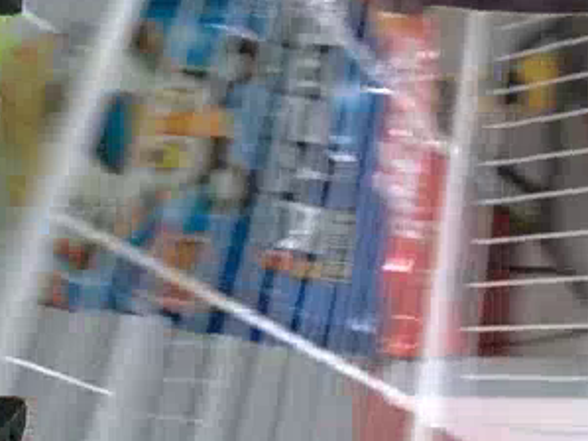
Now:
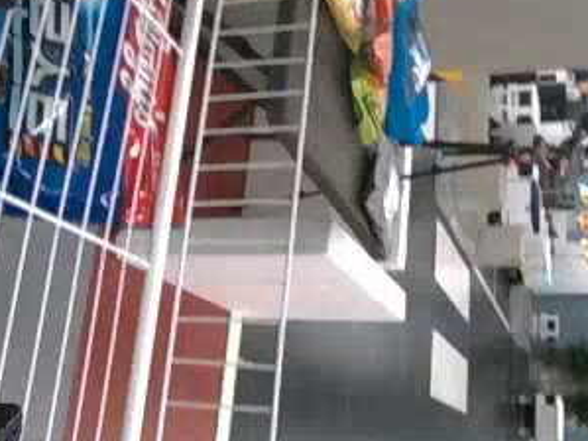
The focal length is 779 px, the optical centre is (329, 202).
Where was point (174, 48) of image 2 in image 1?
[436, 148]
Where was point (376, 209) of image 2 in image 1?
out of view
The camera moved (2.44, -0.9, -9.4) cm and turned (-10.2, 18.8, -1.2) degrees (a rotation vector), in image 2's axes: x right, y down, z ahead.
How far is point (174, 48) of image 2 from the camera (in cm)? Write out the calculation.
Match in image 1: (436, 148)
Lens distortion: small
Without the rotation = (436, 148) rotated by (10.2, -18.8, 1.2) degrees = (179, 3)
Shift in y = 3 - 48 = -45 px
Pixels from centre = 3 - 202 = -199 px
Depth = (focal length * move down - pixels from centre * move ahead) / shift = (779 * (-0.9) - (-199) * (-9.4)) / (-45) = (-701.1 - 1870.6) / (-45) = -2571.7 / (-45) = 57.1 cm
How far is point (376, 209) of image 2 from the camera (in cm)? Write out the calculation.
Match in image 1: out of view, so can't triangulate
Estimated depth ~ 168.7 cm
